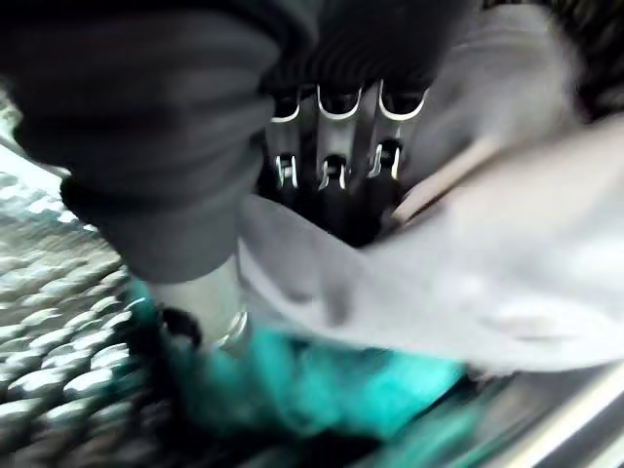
Q1. For this image, is point (x=470, y=40) less than 6 centimetres away from the camera? Answer yes or no.
A1. no

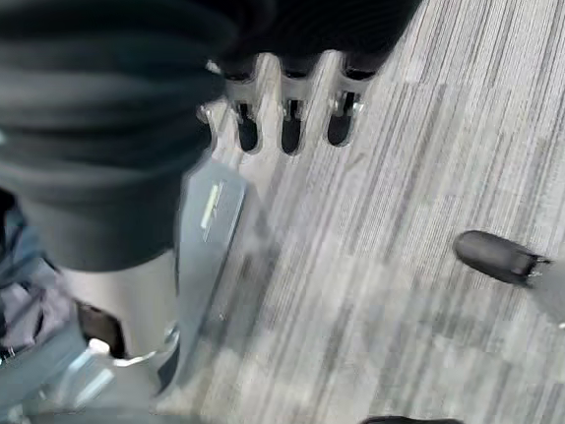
Q2. For this image, is point (x=355, y=245) less than 100 centimetres away from the camera? Answer yes or no.
A2. yes

